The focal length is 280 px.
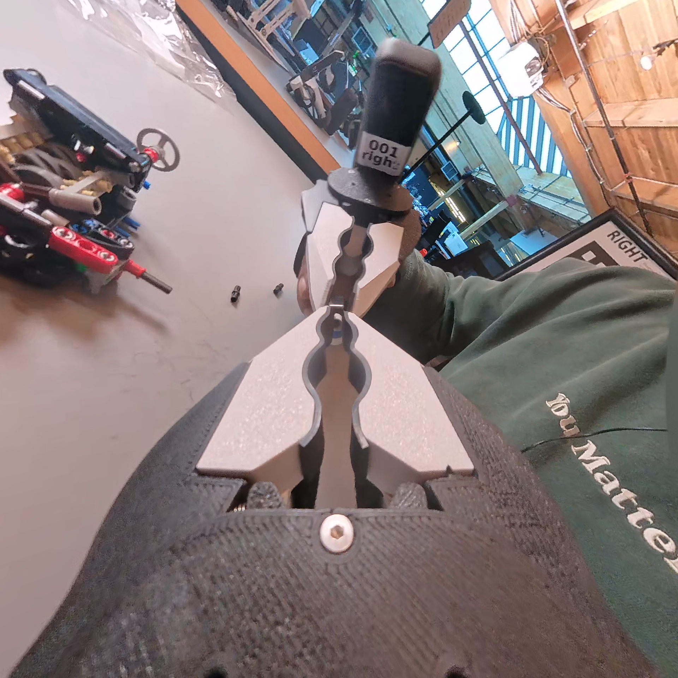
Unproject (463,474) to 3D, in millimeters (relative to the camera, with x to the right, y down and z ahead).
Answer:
(28, 31, 64)

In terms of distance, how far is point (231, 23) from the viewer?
0.598 metres

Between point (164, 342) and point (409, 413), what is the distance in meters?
0.142

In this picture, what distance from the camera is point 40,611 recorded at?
0.082m

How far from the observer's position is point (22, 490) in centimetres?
9.2

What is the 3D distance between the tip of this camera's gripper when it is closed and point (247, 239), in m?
0.183

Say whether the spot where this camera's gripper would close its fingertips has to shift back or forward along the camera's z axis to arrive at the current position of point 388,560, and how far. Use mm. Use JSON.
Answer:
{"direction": "back", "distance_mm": 106}

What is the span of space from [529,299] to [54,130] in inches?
17.14

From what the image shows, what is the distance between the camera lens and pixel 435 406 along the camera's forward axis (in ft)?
0.265

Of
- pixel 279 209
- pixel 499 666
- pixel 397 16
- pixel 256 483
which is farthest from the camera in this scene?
pixel 397 16

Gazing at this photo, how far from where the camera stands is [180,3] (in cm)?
47.8

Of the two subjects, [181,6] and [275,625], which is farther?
[181,6]

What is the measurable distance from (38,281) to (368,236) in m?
0.180

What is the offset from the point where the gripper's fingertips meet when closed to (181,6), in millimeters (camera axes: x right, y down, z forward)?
(-266, -547, 328)

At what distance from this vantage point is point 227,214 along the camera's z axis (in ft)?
0.928

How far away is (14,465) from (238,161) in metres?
0.404

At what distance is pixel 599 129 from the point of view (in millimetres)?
3938

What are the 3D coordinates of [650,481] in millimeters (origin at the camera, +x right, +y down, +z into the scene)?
(203, 93, 185)

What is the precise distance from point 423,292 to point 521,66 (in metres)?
5.298

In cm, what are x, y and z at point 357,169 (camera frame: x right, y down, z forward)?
(1.6, -14.6, 24.6)

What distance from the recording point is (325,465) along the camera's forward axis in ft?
0.638

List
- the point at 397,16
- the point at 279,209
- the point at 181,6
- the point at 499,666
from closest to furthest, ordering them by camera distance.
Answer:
the point at 499,666 < the point at 279,209 < the point at 181,6 < the point at 397,16

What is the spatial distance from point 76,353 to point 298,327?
0.326 ft

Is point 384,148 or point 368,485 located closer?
point 368,485

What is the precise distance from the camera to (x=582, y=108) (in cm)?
394.8

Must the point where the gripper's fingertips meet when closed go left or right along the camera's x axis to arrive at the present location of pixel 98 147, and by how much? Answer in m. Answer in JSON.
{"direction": "left", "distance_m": 0.119}

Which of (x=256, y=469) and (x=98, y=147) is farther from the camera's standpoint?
(x=98, y=147)
